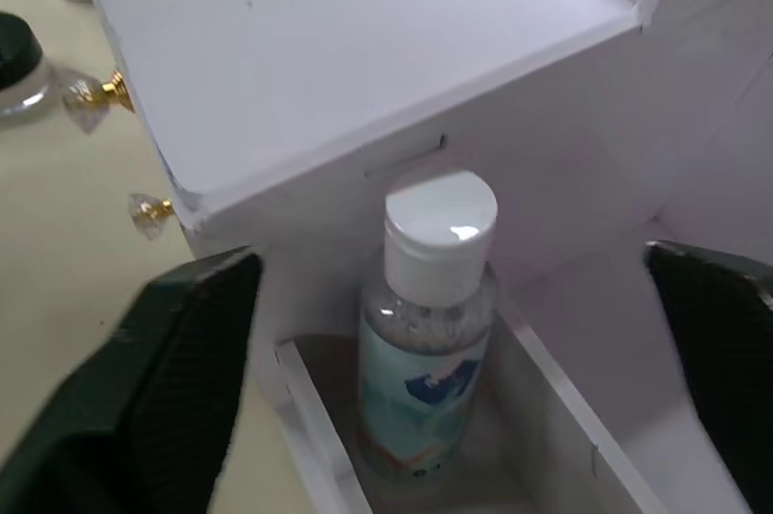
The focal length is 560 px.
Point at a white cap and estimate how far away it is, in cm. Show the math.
Pixel: (442, 212)
Opposite edges: (441, 170), (441, 306)
Apparent size = 306 - 170 = 136 px
Actual size ≈ 3.0 cm
Depth = focal length * actual size / apparent size = 560 * 3.0 / 136 = 12.4 cm
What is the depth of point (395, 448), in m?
0.156
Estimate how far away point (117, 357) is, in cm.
6.2
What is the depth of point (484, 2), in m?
0.145
